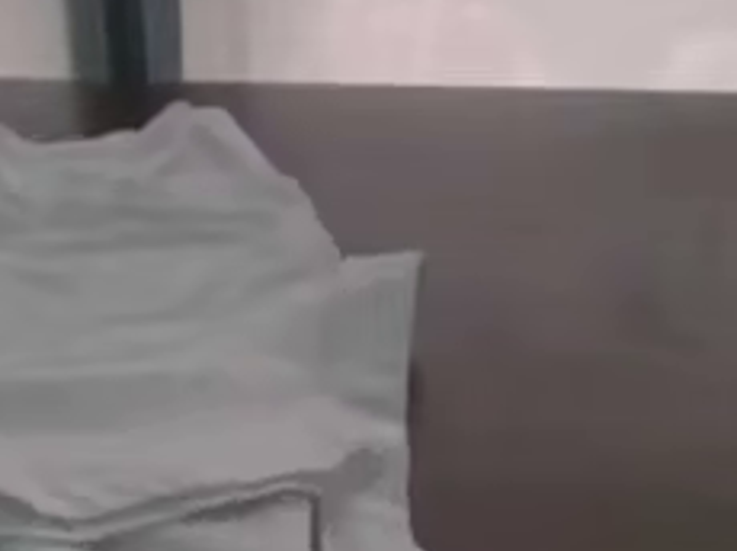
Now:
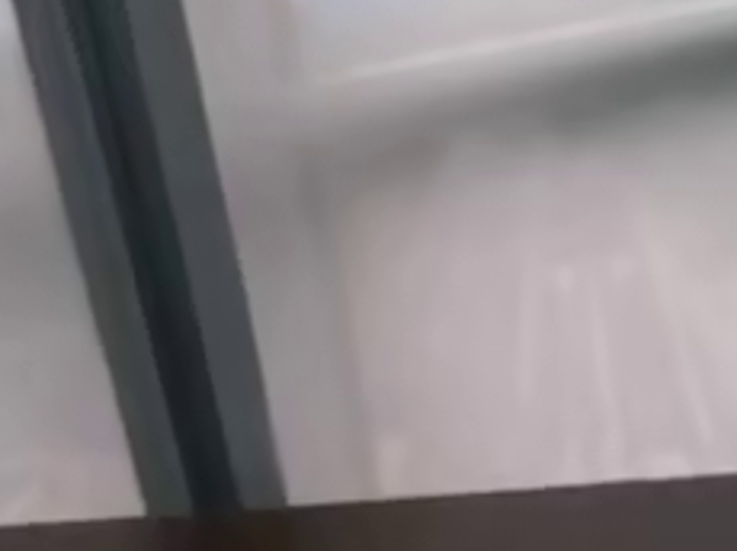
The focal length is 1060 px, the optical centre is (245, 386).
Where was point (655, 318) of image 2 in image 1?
[469, 18]
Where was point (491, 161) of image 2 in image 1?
out of view
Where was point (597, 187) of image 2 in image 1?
out of view
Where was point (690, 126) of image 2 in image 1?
out of view
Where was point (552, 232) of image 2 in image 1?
out of view
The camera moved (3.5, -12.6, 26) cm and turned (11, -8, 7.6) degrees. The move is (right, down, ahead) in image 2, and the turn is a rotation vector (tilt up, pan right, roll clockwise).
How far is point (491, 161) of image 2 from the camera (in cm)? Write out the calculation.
Match in image 1: out of view, so can't triangulate
Estimated depth ~ 62.2 cm
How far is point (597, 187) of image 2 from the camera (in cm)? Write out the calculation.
Match in image 1: out of view, so can't triangulate
Estimated depth ~ 61.2 cm
